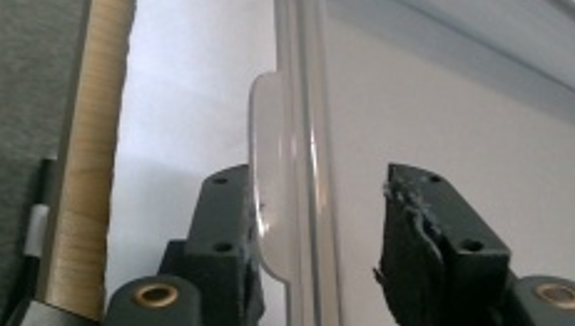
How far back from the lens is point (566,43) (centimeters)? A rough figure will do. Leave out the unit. 27
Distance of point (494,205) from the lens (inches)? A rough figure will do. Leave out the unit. 8
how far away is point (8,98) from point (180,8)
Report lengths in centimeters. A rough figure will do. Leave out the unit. 84
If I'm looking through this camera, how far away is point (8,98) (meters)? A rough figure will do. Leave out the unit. 0.88
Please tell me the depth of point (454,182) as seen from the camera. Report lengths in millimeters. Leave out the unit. 206
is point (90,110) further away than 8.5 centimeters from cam yes
